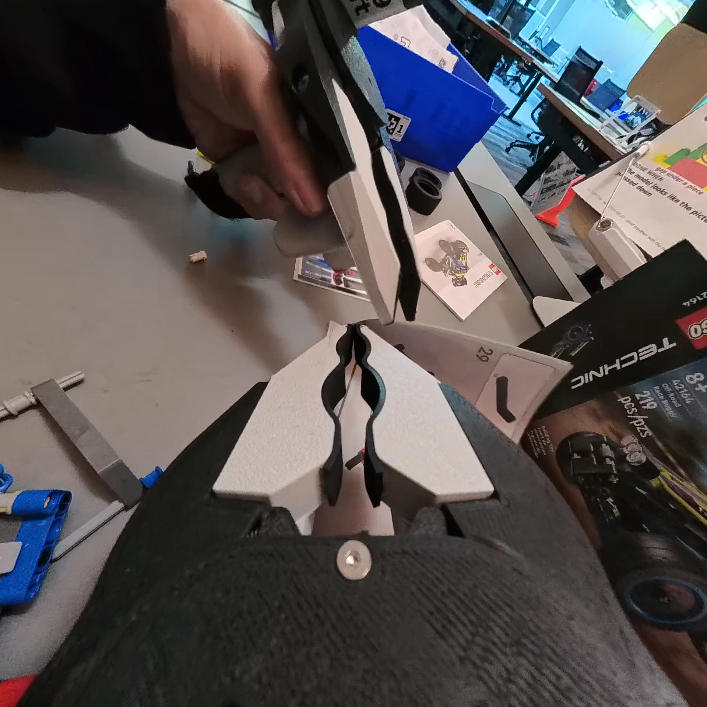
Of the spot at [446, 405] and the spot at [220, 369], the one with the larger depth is the spot at [220, 369].
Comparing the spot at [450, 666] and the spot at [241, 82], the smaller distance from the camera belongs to the spot at [450, 666].
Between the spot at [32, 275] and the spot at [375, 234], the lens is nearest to the spot at [375, 234].
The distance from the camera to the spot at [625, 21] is 382.9 cm.
